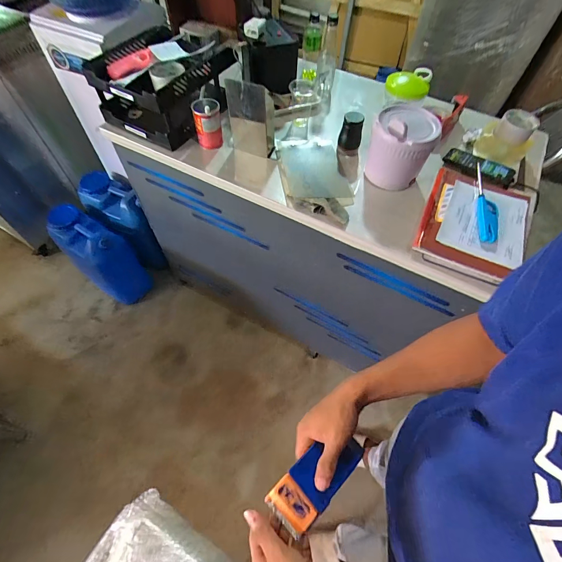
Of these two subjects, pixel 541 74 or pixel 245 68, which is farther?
pixel 541 74

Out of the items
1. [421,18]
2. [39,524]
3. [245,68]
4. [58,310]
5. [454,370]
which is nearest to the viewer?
[454,370]

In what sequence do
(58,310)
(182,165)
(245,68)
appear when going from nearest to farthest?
(182,165) < (245,68) < (58,310)

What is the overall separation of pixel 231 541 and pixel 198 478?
0.231 meters

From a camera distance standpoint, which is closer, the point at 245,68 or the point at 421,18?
the point at 245,68

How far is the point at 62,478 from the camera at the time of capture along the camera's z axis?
1.221 m

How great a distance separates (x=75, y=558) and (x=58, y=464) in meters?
0.314

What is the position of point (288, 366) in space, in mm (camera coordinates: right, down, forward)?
(34, 373, 1427)

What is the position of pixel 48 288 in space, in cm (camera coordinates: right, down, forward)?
(-111.9, 3.5, 156.7)

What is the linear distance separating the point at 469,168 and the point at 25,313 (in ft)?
6.038

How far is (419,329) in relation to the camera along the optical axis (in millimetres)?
1112

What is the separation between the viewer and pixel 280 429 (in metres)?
1.328

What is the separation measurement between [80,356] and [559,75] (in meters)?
2.552

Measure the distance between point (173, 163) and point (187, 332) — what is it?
2.887 feet

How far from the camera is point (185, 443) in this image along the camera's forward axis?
125.7 cm

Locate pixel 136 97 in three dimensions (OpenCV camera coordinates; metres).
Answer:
(-0.333, -0.423, 0.751)

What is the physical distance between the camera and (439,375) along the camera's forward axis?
44.4cm

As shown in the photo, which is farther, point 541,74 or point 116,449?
point 541,74

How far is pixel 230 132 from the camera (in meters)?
0.868

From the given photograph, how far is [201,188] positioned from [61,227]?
74.0 cm

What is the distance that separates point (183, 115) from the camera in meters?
0.843

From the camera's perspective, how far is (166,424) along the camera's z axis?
1.281 meters

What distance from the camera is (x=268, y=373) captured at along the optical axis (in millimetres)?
1413
